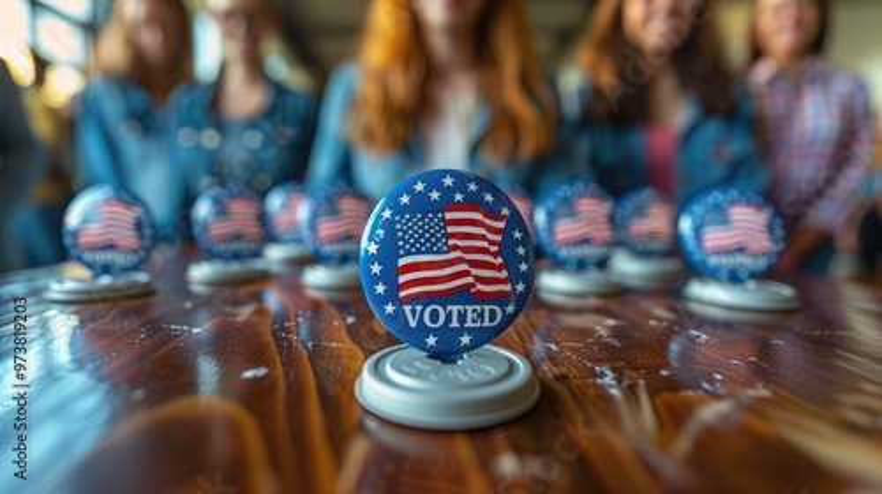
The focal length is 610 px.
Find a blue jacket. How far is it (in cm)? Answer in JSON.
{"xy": [403, 159], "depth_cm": 108.2}
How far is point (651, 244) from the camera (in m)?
0.817
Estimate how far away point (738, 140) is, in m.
1.075
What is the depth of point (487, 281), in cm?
41.0
